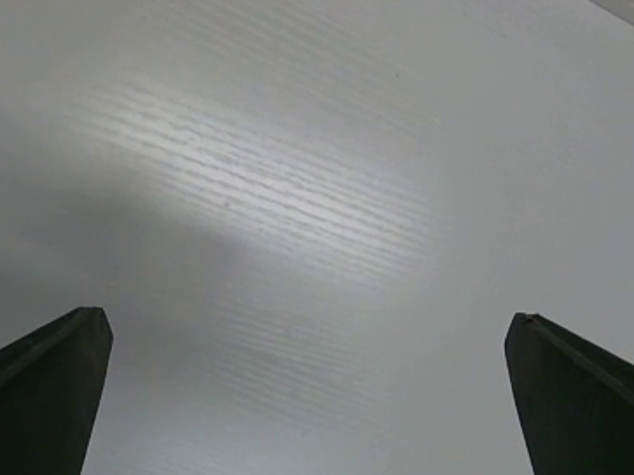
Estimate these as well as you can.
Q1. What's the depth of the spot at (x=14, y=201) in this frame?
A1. The z-distance from the camera to the spot at (x=14, y=201) is 286 millimeters.

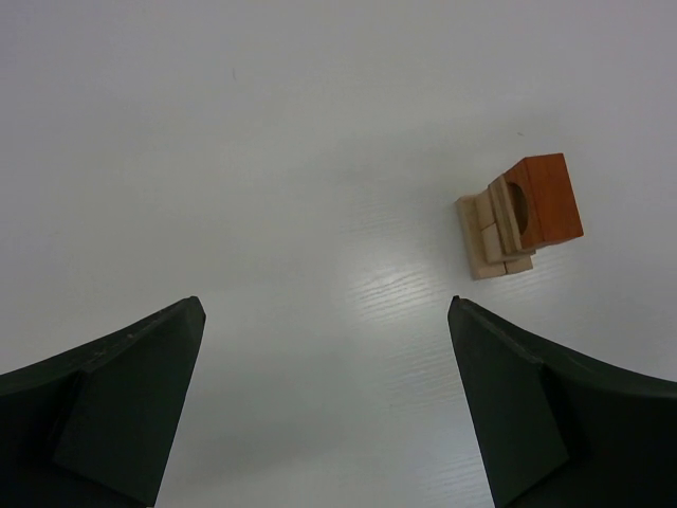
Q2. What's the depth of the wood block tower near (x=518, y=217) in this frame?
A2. The z-distance from the camera to the wood block tower near (x=518, y=217) is 303 millimeters.

